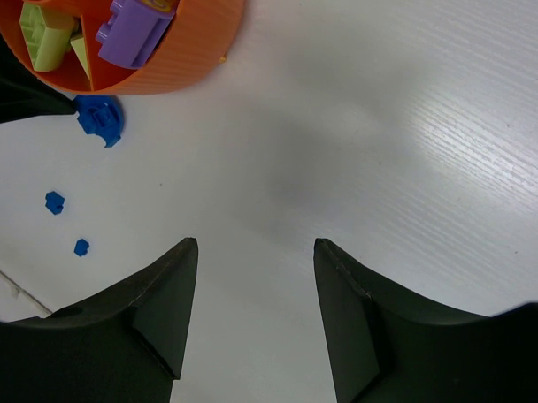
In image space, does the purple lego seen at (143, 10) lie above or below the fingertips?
above
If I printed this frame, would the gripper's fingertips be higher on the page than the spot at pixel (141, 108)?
no
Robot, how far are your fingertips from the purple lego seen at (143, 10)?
4.4 inches
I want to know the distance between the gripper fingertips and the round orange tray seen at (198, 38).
4.8 inches
